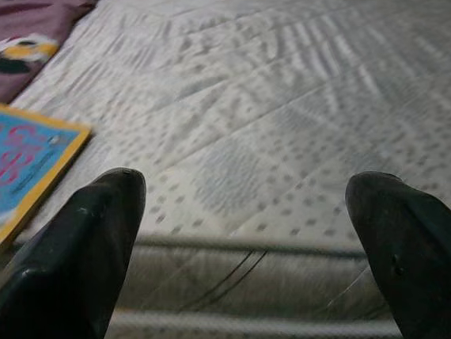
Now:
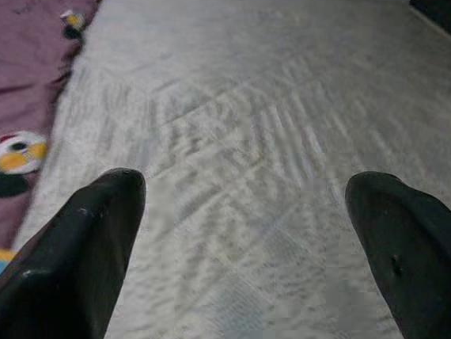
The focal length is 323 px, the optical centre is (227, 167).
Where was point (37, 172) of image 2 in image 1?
[41, 63]
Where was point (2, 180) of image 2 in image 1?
[4, 63]
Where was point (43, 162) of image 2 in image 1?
[50, 58]
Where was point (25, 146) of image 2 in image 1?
[34, 43]
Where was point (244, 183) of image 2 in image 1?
[257, 73]
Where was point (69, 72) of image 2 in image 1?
[92, 5]
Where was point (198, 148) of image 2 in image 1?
[210, 51]
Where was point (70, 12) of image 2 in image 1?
out of view
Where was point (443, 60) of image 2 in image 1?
out of view
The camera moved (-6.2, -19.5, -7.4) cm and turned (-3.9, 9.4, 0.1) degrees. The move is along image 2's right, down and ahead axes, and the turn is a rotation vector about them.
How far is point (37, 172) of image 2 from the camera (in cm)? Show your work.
In image 1: (41, 63)
Lens distortion: small
Corrected for the turn = (41, 63) rotated by (3.9, -9.4, -0.1) degrees = (-45, 24)
Disparity in y = 24 - 172 = -148 px
Pixels from centre = 24 - 167 = -143 px
Depth = (focal length * move down - pixels from centre * move ahead) / disparity = (323 * (-19.5) - (-143) * (-7.4)) / (-148) = (-6298.5 - 1058.2) / (-148) = -7356.7 / (-148) = 49.7 cm
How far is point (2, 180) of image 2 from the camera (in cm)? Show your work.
In image 1: (4, 63)
Lens distortion: small
Corrected for the turn = (4, 63) rotated by (3.9, -9.4, -0.1) degrees = (-93, 21)
Disparity in y = 21 - 180 = -159 px
Pixels from centre = 21 - 167 = -146 px
Depth = (focal length * move down - pixels from centre * move ahead) / disparity = (323 * (-19.5) - (-146) * (-7.4)) / (-159) = (-6298.5 - 1080.4) / (-159) = -7378.9 / (-159) = 46.4 cm
